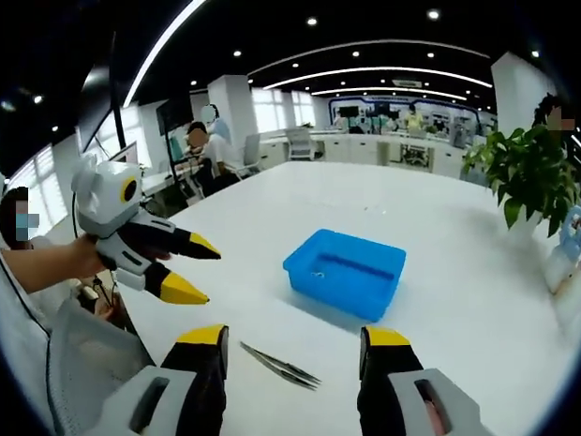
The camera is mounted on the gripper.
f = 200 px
Relative to the camera, the tweezers at 278,366 sits at a depth of 0.20 m.
Relative to the camera, the spot at 332,181 sits at a depth of 0.80 m.
Relative to the camera, the spot at 242,360 sits at a depth of 0.21 m.
Relative to the camera, the spot at 384,323 sits at a depth of 0.23 m.
Relative to the camera, the spot at 222,138 sits at a depth of 2.08 m.
